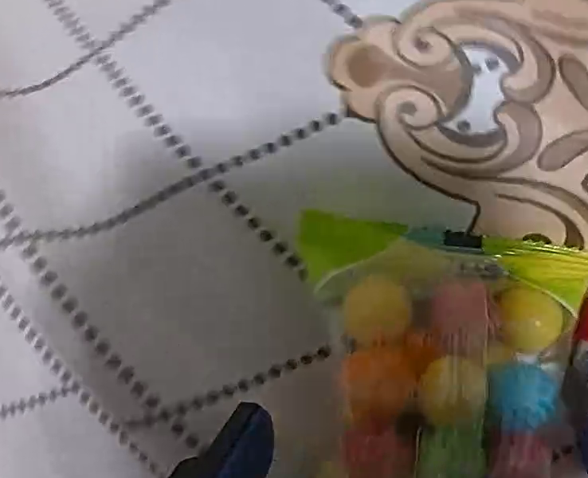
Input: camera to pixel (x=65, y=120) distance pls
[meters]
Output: 0.147 m
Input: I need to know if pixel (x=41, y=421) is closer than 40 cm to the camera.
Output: yes
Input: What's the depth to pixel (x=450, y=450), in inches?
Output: 4.1 in
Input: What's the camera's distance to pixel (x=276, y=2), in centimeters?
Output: 13.2 cm
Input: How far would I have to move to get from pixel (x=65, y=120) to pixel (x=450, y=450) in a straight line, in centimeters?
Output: 15.0 cm
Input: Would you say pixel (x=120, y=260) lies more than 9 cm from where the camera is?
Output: yes
